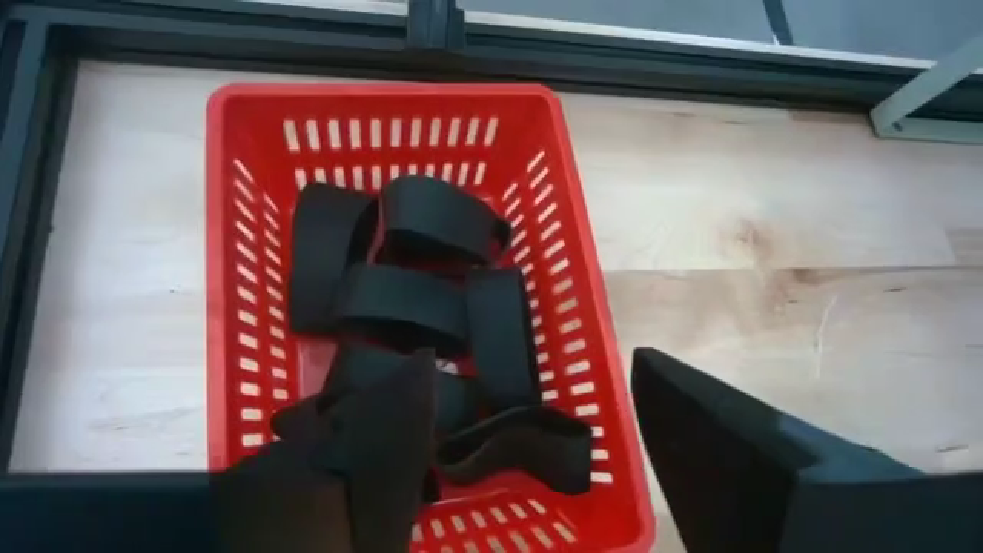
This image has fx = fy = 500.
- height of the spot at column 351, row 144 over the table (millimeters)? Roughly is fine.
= 36
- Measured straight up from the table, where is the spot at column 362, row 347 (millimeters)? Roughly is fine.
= 25
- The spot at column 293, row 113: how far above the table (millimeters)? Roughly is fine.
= 51
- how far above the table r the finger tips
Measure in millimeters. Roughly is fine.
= 92
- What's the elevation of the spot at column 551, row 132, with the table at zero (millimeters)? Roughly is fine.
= 55
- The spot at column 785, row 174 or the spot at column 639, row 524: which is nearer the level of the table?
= spot at column 785, row 174
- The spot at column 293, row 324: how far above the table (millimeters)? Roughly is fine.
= 16
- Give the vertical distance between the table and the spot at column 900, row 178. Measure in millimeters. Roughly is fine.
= 0
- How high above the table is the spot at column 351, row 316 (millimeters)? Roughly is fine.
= 32
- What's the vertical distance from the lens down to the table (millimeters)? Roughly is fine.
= 198
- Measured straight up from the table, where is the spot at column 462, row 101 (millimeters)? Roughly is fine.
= 55
